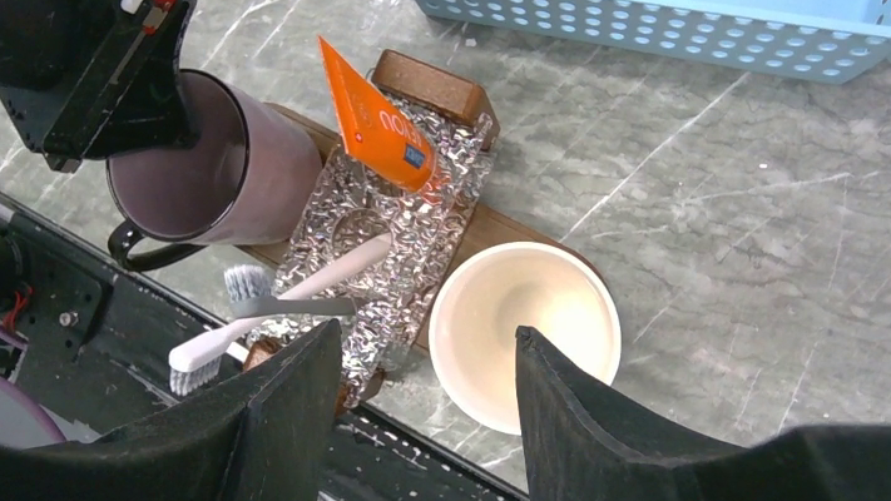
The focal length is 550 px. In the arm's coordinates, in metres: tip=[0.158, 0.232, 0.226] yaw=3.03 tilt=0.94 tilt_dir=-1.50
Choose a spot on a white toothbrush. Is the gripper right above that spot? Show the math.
White toothbrush: pixel (202, 350)
Where the gripper would land: (487, 319)
Offset right in the image ≈ -0.086 m
Offset up in the image ≈ -0.008 m
Image right, in the arm's axes = (cos(yaw), sin(yaw)) = (cos(3.03), sin(3.03)) = (-0.994, 0.111)
Image up, in the arm's axes = (-sin(yaw), cos(yaw)) = (-0.111, -0.994)
Move = offset right * image right + offset up * image up = -0.086 * (-0.994, 0.111) + (-0.008) * (-0.111, -0.994) = (0.086, -0.002) m
Goal = tip + move = (0.158, 0.232) + (0.086, -0.002) = (0.244, 0.230) m
Distance to move = sqrt(0.086^2 + (-0.002)^2) = 0.086 m
Lined up (within 0.02 m)? 0.086 >= 0.02, so no
